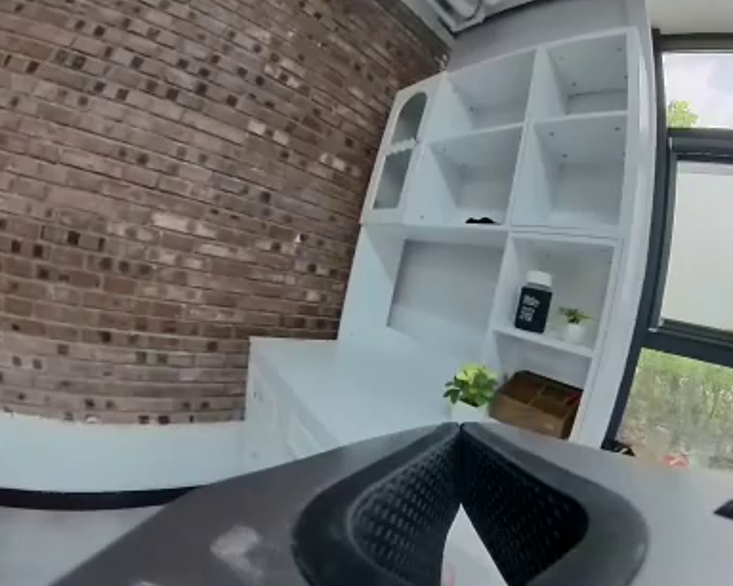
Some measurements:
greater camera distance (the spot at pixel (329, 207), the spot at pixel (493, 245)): spot at pixel (329, 207)
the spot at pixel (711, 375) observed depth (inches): 20.6
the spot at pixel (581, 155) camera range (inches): 25.4
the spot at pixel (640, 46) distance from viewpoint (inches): 15.5
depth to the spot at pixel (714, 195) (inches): 21.9
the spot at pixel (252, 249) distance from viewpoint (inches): 43.5
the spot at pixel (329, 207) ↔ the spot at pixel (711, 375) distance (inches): 64.8
